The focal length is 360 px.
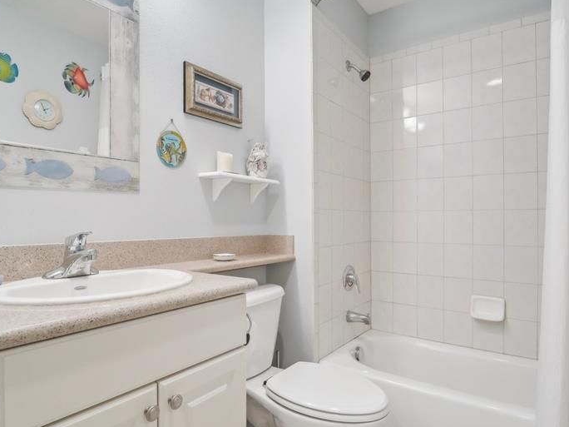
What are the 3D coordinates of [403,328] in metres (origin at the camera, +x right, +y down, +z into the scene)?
(0.76, 0.73, 2.32)

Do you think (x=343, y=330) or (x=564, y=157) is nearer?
(x=564, y=157)

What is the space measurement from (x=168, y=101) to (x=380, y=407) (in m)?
1.44

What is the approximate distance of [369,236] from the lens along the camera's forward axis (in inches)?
96.5

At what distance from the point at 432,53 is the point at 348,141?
76cm

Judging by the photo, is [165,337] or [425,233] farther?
[425,233]

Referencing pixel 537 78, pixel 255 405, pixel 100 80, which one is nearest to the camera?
pixel 100 80

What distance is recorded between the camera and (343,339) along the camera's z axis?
6.76 ft

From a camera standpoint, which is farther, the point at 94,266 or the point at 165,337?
the point at 94,266

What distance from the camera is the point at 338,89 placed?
2.09m

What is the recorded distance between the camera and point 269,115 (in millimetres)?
1989

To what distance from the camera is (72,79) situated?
119 cm

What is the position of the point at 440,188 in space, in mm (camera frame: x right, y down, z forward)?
(946, -152, 2223)

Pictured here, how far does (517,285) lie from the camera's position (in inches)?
79.2

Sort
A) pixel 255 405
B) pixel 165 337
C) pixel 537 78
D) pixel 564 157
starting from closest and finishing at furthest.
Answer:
pixel 165 337
pixel 564 157
pixel 255 405
pixel 537 78

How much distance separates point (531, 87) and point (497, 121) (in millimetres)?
225

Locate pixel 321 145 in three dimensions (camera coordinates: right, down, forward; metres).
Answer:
(0.19, -0.37, 1.92)

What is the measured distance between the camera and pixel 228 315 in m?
1.02

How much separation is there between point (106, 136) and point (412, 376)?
209 cm

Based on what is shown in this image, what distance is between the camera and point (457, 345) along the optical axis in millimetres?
2153

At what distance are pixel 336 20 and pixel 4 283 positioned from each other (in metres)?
2.06

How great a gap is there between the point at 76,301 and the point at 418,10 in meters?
2.52

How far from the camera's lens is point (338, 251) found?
2.05 metres
